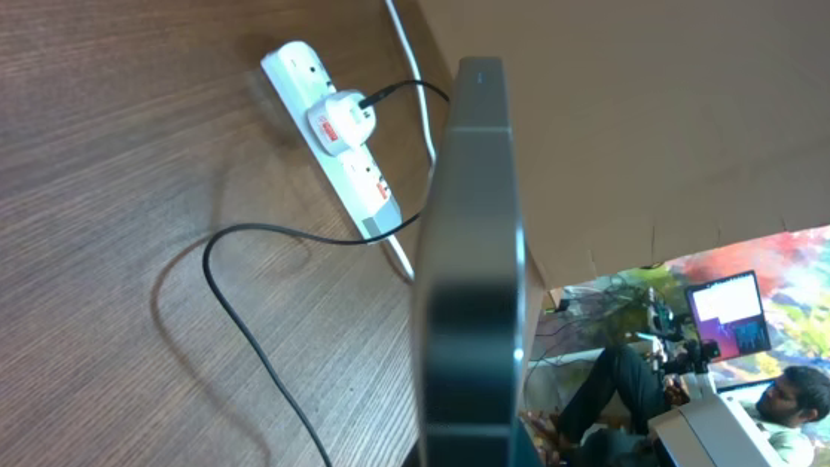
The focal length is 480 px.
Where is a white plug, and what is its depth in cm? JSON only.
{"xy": [341, 121], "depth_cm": 43.5}
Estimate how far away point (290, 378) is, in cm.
38.9
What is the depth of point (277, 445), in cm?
36.4
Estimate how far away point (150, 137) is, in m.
0.331
